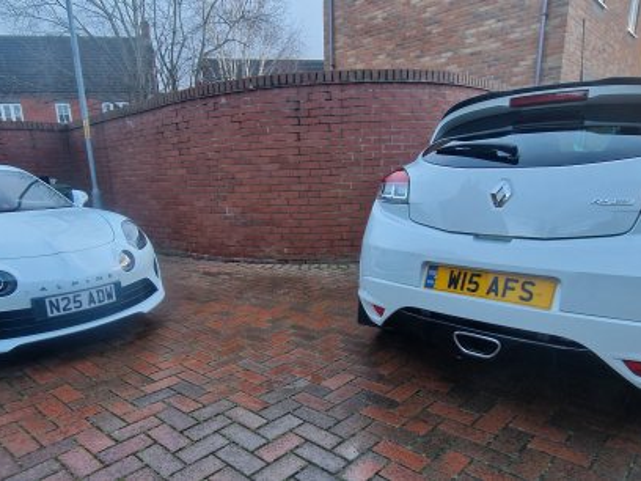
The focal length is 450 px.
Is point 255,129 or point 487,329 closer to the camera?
point 487,329

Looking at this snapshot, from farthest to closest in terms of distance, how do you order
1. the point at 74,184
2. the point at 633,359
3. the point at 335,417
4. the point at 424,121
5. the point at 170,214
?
the point at 74,184 > the point at 170,214 > the point at 424,121 > the point at 335,417 > the point at 633,359

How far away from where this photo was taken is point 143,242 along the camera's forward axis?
10.1 ft

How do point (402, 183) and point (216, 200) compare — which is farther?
point (216, 200)

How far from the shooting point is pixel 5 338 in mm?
2215

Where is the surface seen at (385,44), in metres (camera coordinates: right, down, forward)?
(1.33, -4.13, 9.66)

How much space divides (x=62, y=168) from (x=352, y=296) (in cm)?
681

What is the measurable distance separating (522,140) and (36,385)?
2.61m

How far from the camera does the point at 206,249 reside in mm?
5377

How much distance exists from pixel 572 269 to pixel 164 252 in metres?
5.16

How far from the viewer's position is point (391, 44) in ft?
31.5

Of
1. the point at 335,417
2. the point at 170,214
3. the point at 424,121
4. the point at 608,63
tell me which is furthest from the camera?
the point at 608,63

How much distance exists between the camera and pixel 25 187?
341 centimetres

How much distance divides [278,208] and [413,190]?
9.56 ft

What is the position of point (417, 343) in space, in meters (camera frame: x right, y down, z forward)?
(0.56, 0.62, 2.75)

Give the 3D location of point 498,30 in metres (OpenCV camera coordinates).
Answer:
(3.06, -3.65, 8.14)

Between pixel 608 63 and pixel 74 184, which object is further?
pixel 608 63

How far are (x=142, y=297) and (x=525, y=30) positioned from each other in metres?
7.87

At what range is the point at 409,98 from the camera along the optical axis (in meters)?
4.70

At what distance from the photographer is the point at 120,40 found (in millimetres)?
12308

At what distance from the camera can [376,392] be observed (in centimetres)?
224

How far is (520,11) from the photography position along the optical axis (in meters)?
7.91

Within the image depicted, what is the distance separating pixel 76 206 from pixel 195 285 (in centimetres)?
130
